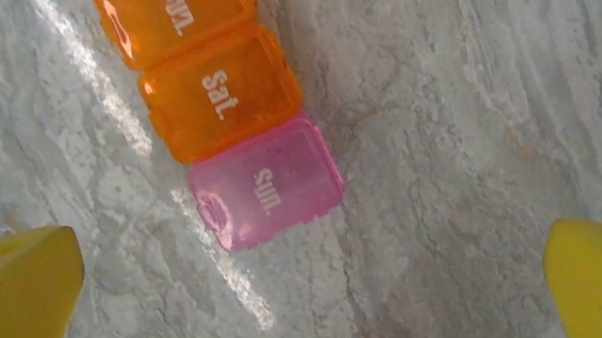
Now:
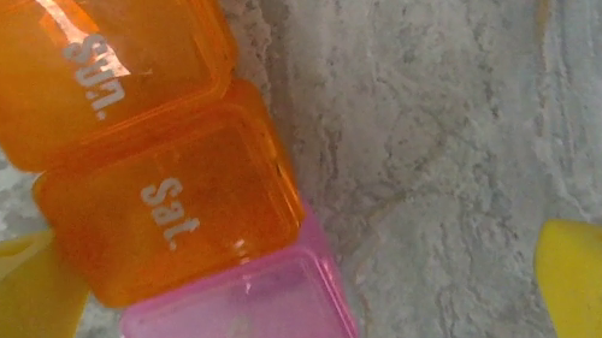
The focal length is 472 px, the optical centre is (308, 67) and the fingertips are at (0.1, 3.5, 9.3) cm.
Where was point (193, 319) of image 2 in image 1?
[235, 171]
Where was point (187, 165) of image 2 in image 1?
[230, 62]
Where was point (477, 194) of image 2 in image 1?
[427, 108]
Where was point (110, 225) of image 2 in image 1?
[183, 103]
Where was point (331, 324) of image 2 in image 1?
[324, 174]
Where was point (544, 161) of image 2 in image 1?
[472, 82]
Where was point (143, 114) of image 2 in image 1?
[204, 32]
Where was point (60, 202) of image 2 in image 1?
[153, 90]
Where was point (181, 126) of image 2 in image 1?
[226, 38]
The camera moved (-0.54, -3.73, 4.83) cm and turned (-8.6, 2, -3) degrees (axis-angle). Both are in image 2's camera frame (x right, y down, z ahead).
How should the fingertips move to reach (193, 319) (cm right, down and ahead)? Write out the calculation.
In image 1: (235, 171)
Lens distortion: small
With the camera's turn undone = (235, 171) rotated by (8.6, -2, 3) degrees = (216, 95)
Parallax in y = 95 - 319 = -224 px
Pixels from centre = 95 - 67 = 28 px
Depth = (focal length × move down - pixels from centre × move ahead) / parallax = (472 × (-3.73) - 28 × 4.83) / (-224) = (-1760.56 - 135.24) / (-224) = -1895.8 / (-224) = 8.5 cm
Right of the camera = (x - centre x) × depth / focal length = (193 - 308) × 8.5 / 472 = -2.1 cm
Down from the camera = (y - centre y) × depth / focal length = (319 - 67) × 8.5 / 472 = 4.5 cm
Offset = (right, down, depth) - fingertips = (-2.1, 4.5, 8.5) - (0.1, 3.5, 9.3) = (-2.2, 1.0, -0.8) cm
Between the fingers? maybe
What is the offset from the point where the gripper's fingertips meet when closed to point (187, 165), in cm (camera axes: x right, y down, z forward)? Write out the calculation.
In image 1: (230, 62)
Lens distortion: small
With the camera's turn undone = (230, 62) rotated by (8.6, -2, 3) degrees = (214, -14)
Parallax in y = -14 - 165 = -179 px
Pixels from centre = -14 - 67 = -81 px
Depth = (focal length × move down - pixels from centre × move ahead) / parallax = (472 × (-3.73) - (-81) × 4.83) / (-179) = (-1760.56 - (-391.23)) / (-179) = -1369.33 / (-179) = 7.6 cm
Right of the camera = (x - centre x) × depth / focal length = (187 - 308) × 7.6 / 472 = -1.9 cm
Down from the camera = (y - centre y) × depth / focal length = (165 - 67) × 7.6 / 472 = 1.6 cm
Offset = (right, down, depth) - fingertips = (-1.9, 1.6, 7.6) - (0.1, 3.5, 9.3) = (-2.0, -1.9, -1.7) cm
Between the fingers? no
